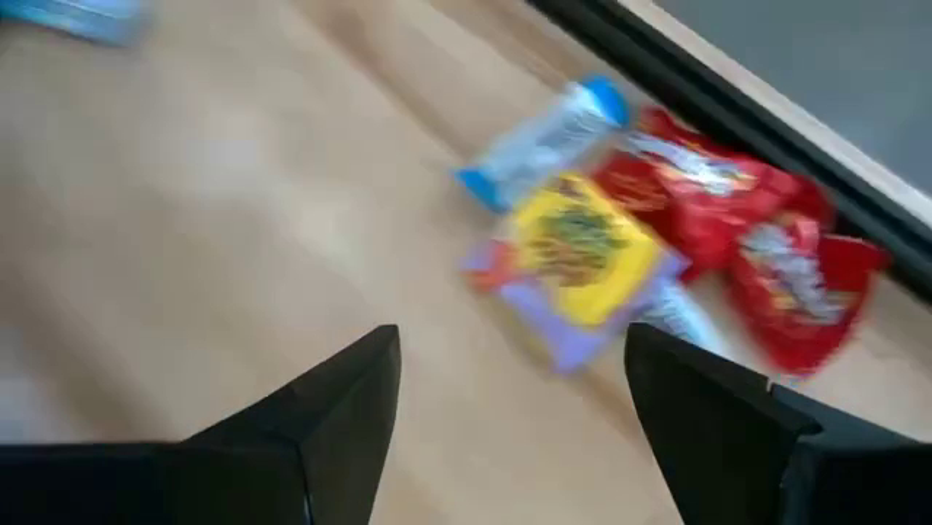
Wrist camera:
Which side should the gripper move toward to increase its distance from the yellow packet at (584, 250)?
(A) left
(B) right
(A) left

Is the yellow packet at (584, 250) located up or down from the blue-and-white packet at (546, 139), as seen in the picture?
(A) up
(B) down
(B) down

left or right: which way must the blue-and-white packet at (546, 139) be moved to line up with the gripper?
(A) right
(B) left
(B) left

